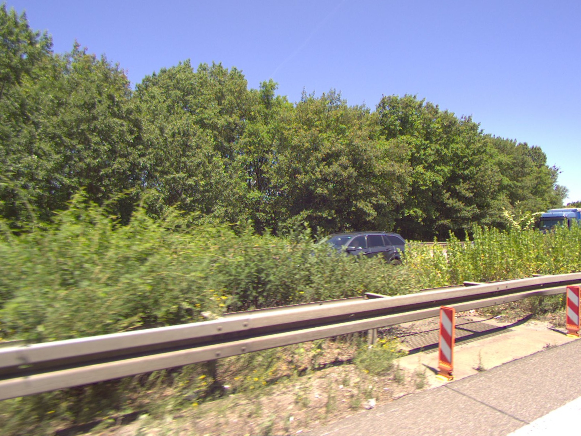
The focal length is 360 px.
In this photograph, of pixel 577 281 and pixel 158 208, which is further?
pixel 158 208

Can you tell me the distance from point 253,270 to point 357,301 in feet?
4.15

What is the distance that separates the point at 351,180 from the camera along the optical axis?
41.8 metres

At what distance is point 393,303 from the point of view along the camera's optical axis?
3825mm

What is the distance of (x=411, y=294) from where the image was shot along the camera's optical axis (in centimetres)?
392

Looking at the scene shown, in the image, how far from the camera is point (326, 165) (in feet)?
125

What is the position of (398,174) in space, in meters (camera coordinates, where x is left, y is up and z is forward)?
(-12.90, 4.95, 43.28)

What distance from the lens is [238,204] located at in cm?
3837

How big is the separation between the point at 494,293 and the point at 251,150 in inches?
1680

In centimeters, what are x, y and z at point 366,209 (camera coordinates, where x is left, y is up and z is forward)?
(-845, 87, 3995)

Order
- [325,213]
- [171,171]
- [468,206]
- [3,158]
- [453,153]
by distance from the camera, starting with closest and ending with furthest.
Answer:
[3,158] < [171,171] < [325,213] < [468,206] < [453,153]

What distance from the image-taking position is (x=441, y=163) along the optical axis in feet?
158

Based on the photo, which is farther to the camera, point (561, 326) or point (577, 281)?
point (577, 281)

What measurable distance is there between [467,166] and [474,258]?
48.6m

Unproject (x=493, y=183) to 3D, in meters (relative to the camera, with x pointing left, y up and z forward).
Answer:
(-28.43, 4.62, 51.04)

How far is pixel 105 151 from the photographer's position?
864 inches

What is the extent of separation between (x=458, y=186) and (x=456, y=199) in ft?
6.97

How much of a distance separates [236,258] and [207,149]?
88.1 feet

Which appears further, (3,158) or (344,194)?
(344,194)

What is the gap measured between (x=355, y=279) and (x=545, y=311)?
3.80m

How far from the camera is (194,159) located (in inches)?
1107

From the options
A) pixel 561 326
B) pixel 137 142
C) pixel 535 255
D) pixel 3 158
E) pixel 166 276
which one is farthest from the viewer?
pixel 137 142

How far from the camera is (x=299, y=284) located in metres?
4.22
